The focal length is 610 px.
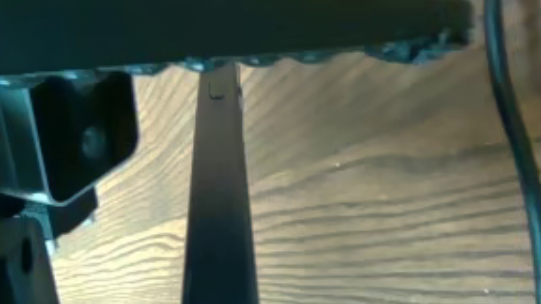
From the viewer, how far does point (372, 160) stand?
0.217 m

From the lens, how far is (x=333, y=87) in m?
0.232

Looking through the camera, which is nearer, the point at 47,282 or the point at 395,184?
the point at 47,282

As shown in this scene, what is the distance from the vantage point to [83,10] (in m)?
0.057

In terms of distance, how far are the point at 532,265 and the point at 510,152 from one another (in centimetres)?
3.1

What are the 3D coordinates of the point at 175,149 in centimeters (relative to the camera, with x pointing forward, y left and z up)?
(35.6, 5.6, 0.1)

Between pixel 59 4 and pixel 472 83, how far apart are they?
0.479 ft

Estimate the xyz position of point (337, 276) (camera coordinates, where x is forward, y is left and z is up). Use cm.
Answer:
(24.0, -2.6, -5.0)

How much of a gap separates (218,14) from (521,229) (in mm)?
135

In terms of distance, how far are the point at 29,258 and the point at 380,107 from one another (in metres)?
0.130

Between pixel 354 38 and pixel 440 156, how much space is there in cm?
12.8

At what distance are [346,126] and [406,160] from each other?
3.1 cm

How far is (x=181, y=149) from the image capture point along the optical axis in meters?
0.351

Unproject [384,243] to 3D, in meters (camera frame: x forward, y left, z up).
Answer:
(0.216, -0.040, -0.032)

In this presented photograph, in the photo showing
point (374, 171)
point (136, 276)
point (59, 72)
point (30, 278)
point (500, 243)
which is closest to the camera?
point (59, 72)

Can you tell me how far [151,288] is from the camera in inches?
16.43

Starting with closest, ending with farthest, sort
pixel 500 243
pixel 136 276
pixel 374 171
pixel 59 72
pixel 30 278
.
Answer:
pixel 59 72, pixel 30 278, pixel 500 243, pixel 374 171, pixel 136 276

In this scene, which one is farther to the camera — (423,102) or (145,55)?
(423,102)

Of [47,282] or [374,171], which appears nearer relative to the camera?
[47,282]

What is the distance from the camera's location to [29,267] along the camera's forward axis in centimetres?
12.3

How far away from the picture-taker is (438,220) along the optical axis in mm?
194

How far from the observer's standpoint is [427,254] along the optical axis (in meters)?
0.199

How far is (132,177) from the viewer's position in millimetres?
425
